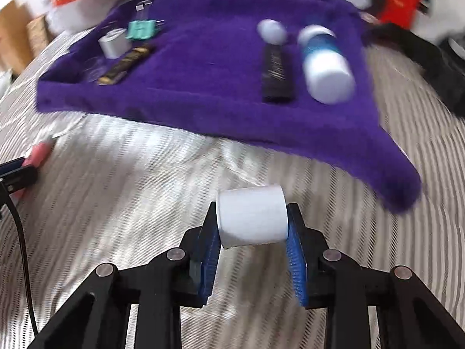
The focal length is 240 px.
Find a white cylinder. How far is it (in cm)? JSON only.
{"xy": [252, 216], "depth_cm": 10.1}
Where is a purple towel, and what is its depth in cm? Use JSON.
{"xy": [198, 83], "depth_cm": 20.6}
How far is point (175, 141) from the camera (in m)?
0.174
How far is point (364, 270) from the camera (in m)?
0.071
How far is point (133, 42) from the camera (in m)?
0.264
